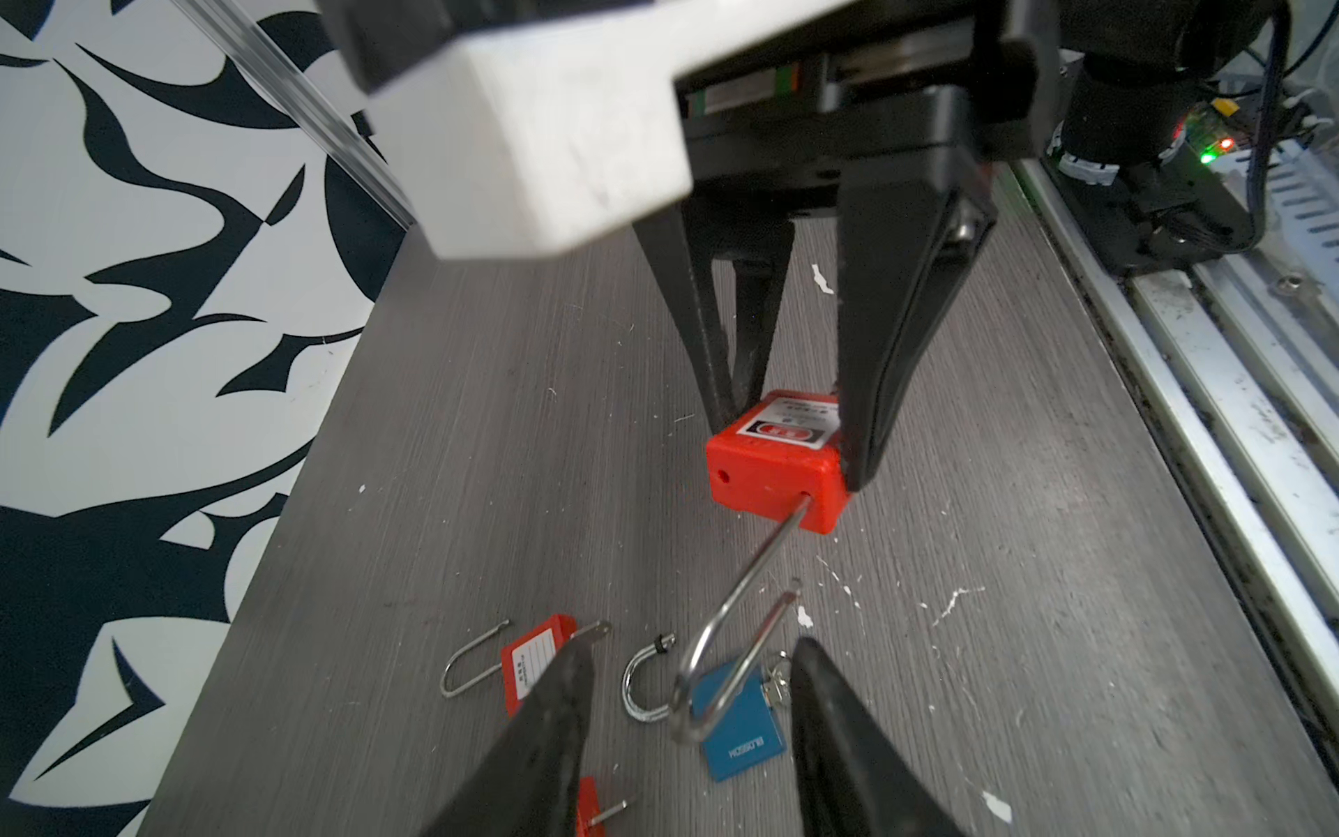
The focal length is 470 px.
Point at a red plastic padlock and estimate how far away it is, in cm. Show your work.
Position in the image: (774, 457)
Edge pixels: (710, 475), (840, 456)
Size in pixels = sqrt((840 - 710)^2 + (475 - 456)^2) = 131 px
Real size: about 3.9 cm
Distance from the camera = focal length * real size / size in pixels = 470 * 3.9 / 131 = 14.0 cm
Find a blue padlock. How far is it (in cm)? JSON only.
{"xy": [746, 739], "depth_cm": 23.5}
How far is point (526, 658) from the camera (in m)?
0.290
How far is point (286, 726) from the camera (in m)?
0.355
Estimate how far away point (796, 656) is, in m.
0.090
